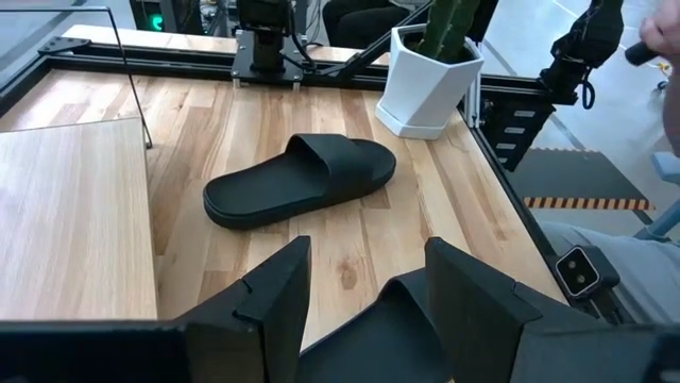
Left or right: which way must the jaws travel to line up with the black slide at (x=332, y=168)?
Left
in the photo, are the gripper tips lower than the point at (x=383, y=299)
No
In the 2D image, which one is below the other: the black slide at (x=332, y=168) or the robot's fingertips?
The robot's fingertips
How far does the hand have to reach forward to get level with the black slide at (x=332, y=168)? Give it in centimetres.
Around 29.6 centimetres
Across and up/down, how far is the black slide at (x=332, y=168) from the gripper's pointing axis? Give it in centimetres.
2.3 centimetres to the left / 5.5 centimetres down
